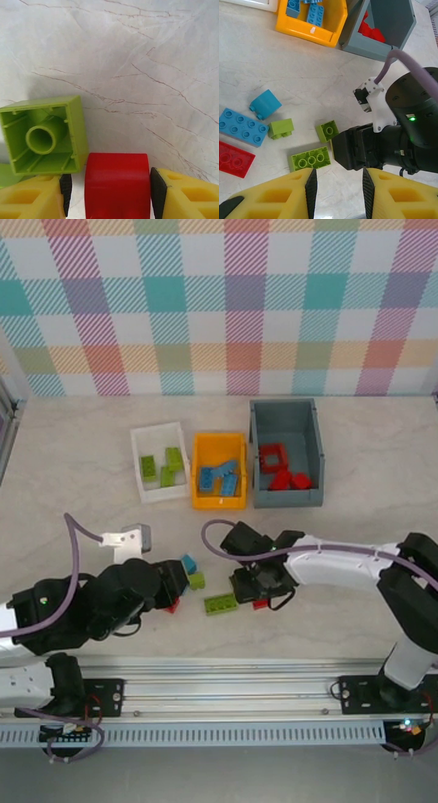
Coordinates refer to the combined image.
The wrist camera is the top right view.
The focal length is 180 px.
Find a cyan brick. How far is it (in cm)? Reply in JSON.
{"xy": [264, 104], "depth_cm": 26.3}
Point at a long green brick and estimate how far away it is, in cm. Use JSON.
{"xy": [311, 159], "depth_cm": 29.3}
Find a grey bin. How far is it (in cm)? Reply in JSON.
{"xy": [396, 20], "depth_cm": 44.0}
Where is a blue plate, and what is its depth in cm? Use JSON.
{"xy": [240, 126], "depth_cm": 24.4}
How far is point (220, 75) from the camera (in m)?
0.264
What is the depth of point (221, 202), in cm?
22.7
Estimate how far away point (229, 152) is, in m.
0.228
